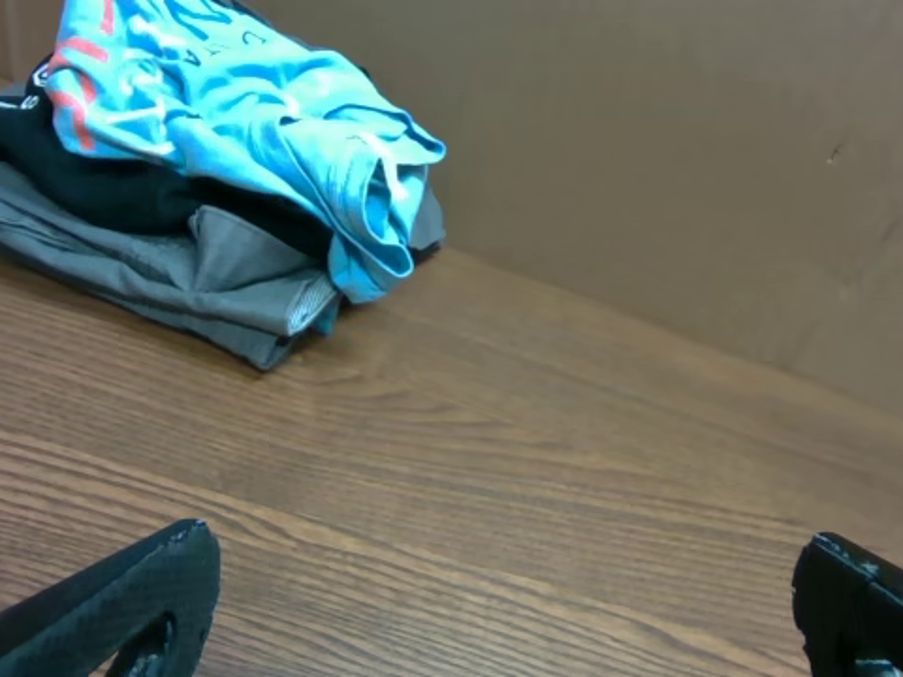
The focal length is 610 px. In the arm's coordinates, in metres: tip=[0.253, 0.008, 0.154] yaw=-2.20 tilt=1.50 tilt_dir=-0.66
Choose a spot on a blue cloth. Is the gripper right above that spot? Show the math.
Blue cloth: pixel (190, 91)
Where the gripper would land: below the picture
Gap right in the picture ≈ -0.182 m
Gap up in the picture ≈ 0.308 m
Picture right, in the arm's axes = (cos(yaw), sin(yaw)) = (cos(-2.20), sin(-2.20)) = (-0.589, -0.808)
Picture up, in the arm's axes = (-sin(yaw), cos(yaw)) = (0.808, -0.589)
Move = gap right × picture right + gap up × picture up = -0.182 × (-0.589, -0.808) + 0.308 × (0.808, -0.589) = (0.356, -0.034) m
Target = tip + move = (0.253, 0.008) + (0.356, -0.034) = (0.609, -0.026) m
Length of the move = √(0.356² + (-0.034)²) = 0.358 m
Lined up (within 0.02 m)? 0.358 ≥ 0.02, so no
